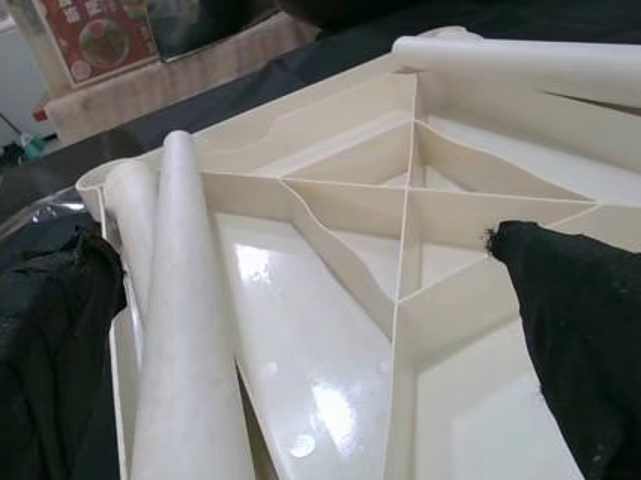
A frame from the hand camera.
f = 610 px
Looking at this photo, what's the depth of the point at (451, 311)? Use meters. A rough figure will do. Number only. 0.27
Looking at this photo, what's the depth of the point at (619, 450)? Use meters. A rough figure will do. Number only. 0.08
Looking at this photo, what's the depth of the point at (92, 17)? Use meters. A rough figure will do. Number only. 1.06
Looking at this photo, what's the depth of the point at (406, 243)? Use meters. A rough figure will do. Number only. 0.30
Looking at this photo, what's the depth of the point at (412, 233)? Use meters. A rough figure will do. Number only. 0.31
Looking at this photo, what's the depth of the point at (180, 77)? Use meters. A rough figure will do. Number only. 1.11
